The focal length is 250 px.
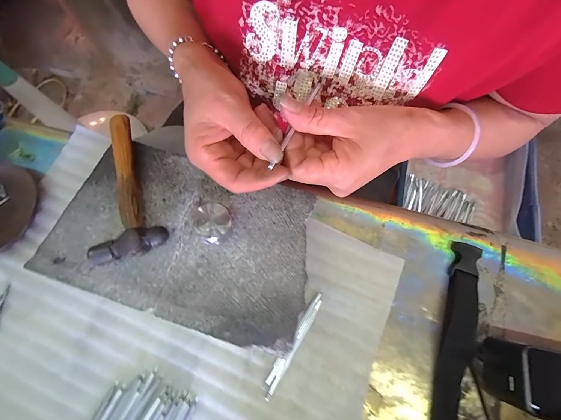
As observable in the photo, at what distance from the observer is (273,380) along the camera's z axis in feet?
0.797

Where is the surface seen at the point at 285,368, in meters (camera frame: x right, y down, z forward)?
(0.005, 0.155, 0.246)

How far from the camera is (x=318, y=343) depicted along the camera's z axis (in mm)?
258

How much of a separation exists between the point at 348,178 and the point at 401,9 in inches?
4.66

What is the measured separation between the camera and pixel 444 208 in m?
0.595

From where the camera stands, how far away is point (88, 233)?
0.240m

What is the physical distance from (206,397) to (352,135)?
0.271m

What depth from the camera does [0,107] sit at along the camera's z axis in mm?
1022

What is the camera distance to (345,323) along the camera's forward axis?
26.5 centimetres

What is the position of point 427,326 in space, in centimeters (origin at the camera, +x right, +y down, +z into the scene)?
(15.6, 12.3, 26.8)

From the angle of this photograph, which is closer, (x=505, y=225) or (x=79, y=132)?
(x=79, y=132)

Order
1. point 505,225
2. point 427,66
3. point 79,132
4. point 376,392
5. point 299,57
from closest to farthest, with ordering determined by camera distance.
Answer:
point 427,66 < point 299,57 < point 376,392 < point 79,132 < point 505,225

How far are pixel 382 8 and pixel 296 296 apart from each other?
0.228m

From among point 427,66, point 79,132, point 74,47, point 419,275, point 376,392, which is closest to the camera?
point 427,66

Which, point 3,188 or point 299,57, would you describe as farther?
point 3,188

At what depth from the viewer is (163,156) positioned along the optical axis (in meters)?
0.268

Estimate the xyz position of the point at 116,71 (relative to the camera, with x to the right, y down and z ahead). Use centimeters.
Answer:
(-69.2, -58.4, 106.1)

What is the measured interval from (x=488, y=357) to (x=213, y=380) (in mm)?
273

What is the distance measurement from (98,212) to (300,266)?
20.1cm

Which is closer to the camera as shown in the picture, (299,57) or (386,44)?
(386,44)

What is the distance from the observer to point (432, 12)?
0.166 meters

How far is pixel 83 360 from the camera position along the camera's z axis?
251 mm

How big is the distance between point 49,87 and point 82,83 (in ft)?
0.833
